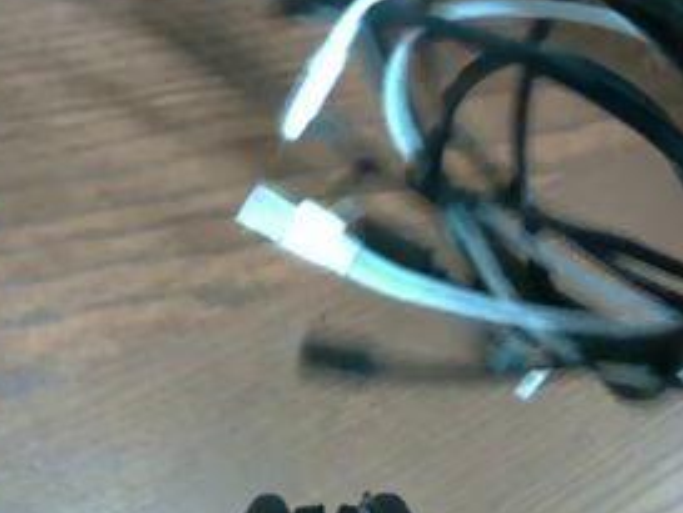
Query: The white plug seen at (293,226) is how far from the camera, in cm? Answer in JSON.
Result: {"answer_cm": 33.7}
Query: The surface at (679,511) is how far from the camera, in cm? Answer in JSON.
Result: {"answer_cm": 41.1}
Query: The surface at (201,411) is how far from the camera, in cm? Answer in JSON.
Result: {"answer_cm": 30.4}
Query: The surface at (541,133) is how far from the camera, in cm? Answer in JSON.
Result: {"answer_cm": 42.0}
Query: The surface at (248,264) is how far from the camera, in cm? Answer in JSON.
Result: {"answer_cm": 32.5}
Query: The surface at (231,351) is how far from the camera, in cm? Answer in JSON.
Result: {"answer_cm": 31.4}
